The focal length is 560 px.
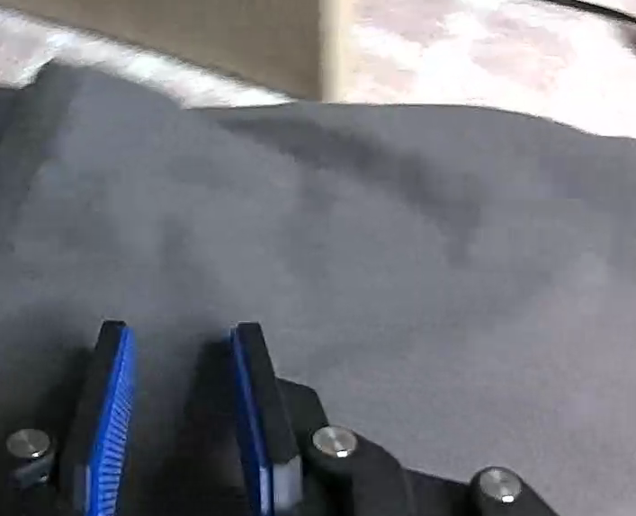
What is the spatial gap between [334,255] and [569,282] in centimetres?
5.7

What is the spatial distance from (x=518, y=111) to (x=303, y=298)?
0.076m

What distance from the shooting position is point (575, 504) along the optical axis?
9.9 cm

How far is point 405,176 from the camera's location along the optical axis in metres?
0.133

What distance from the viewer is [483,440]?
107 millimetres

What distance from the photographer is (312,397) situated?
0.094 metres

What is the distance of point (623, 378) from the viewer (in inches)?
4.23

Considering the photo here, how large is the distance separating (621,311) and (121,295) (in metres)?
0.118

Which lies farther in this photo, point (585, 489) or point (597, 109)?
point (597, 109)

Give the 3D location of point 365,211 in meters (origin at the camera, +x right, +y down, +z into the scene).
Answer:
(0.011, -0.011, 0.130)

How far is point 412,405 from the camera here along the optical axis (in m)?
0.112

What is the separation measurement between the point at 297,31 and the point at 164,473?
115mm

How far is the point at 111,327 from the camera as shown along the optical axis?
107mm

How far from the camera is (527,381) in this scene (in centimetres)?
11.1

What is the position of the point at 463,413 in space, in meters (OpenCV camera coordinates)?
(0.032, 0.033, 0.110)

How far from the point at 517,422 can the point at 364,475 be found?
0.160 ft

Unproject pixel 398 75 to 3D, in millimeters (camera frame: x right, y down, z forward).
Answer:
(24, -50, 147)

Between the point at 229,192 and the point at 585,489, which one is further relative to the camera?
the point at 229,192

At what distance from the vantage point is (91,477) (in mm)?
68
